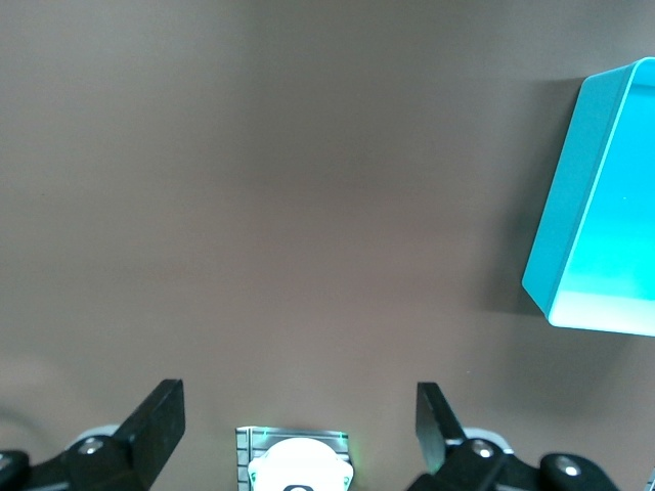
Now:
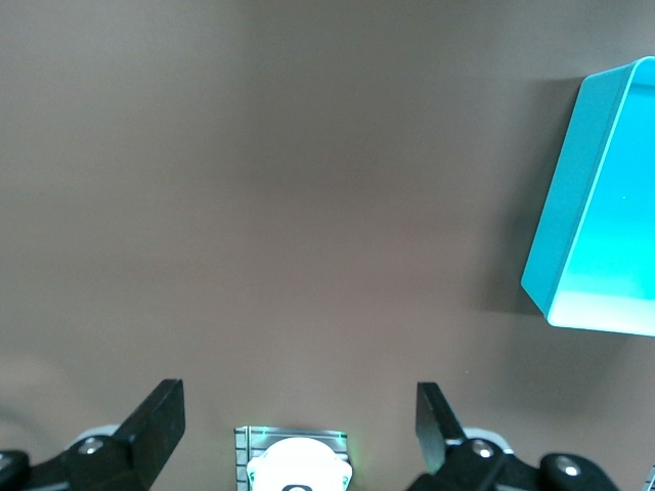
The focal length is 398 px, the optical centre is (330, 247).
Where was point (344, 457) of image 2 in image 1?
[345, 458]
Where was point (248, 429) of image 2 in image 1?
[249, 429]
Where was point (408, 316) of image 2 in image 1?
[409, 316]
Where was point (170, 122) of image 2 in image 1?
[172, 122]
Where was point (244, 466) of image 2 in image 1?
[245, 467]
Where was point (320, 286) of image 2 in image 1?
[321, 287]
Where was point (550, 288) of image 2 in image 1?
[551, 289]
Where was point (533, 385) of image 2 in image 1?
[534, 385]
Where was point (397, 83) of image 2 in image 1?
[398, 84]
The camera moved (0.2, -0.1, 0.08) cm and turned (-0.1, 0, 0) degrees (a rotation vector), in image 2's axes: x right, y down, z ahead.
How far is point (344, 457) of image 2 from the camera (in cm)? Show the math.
Same point in image 1: (345, 458)
Lens distortion: small
Corrected for the turn = (345, 458) rotated by (0.1, 0, 0) degrees = (345, 457)
Shift in x = 345 - 344 = 1 px, too small to triangulate
Depth by eye ≈ 71.4 cm
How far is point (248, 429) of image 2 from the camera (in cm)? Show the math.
Same point in image 1: (249, 429)
Lens distortion: small
Corrected for the turn = (249, 429) rotated by (0.1, 0, 0) degrees = (249, 428)
Shift in x = 249 - 248 = 1 px, too small to triangulate
Depth by eye ≈ 69.2 cm
